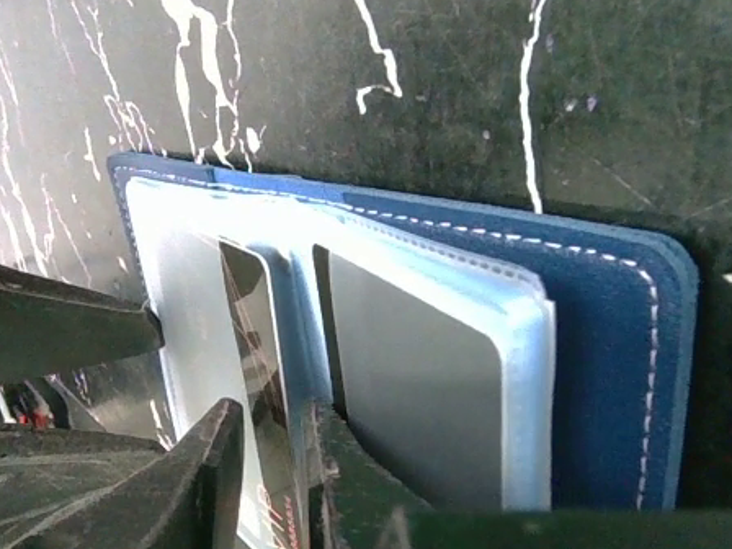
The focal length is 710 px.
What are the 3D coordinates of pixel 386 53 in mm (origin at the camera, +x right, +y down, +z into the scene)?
(3, -33, 108)

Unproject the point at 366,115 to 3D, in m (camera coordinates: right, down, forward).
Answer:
(0.000, -0.025, 0.116)

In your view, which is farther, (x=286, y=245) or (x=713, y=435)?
(x=286, y=245)

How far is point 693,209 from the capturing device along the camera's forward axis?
0.267 ft

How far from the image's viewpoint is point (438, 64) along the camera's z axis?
0.10m

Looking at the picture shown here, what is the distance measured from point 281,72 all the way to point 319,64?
11mm

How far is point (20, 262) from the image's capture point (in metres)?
0.33

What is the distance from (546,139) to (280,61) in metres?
0.06

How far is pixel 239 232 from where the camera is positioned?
0.469 feet

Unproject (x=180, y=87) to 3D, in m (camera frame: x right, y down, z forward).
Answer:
(-0.041, -0.041, 0.157)

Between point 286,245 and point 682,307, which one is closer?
point 682,307

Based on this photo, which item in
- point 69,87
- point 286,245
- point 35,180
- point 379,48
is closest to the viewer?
point 379,48

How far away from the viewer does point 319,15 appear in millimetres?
117

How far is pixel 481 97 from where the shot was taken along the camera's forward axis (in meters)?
0.10

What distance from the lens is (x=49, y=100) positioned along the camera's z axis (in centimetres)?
22.3

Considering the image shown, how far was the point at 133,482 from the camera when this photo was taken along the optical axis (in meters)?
0.09

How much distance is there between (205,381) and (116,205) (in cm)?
6.5

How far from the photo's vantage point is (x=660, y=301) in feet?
0.28

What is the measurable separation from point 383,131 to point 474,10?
25mm

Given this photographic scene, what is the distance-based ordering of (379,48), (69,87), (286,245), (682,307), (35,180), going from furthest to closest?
1. (35,180)
2. (69,87)
3. (286,245)
4. (379,48)
5. (682,307)

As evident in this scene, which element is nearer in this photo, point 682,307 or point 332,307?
point 682,307

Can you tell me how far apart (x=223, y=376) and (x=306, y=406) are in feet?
0.11

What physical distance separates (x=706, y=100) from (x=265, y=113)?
0.265ft
